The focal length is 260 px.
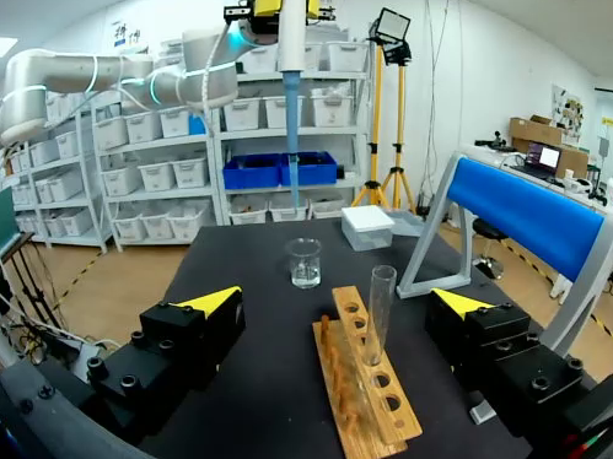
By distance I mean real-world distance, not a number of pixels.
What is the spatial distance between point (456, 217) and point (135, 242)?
3.11 metres

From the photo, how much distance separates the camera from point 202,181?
1948 millimetres

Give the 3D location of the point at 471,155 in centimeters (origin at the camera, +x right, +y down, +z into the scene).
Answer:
(150.9, -66.2, 197.0)

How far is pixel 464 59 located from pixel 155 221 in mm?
3480

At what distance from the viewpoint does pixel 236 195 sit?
223.2 cm

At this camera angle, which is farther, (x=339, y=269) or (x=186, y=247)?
(x=186, y=247)

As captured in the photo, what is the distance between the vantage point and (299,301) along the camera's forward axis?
1.573ft

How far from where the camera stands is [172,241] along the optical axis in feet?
6.72

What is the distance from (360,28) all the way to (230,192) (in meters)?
1.89

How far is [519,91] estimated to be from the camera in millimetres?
2128

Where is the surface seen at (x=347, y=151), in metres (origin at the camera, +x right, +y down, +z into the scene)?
(0.378, -0.737, 2.356)

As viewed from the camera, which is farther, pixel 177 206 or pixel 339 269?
pixel 177 206

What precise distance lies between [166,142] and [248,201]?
898 millimetres

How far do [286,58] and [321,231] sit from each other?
22.58 inches

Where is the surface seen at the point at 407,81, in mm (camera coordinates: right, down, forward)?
(953, -1426, 2076)

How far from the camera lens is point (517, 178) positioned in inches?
9.12

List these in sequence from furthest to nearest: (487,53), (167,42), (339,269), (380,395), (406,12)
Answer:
(487,53), (406,12), (167,42), (339,269), (380,395)

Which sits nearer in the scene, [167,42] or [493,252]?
[167,42]

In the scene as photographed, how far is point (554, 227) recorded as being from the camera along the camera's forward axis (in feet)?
0.56

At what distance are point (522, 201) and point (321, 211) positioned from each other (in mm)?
2022

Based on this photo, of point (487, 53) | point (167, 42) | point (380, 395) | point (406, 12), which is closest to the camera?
point (380, 395)

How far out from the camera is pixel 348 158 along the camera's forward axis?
2.39 m

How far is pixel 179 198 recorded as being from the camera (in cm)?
226.8
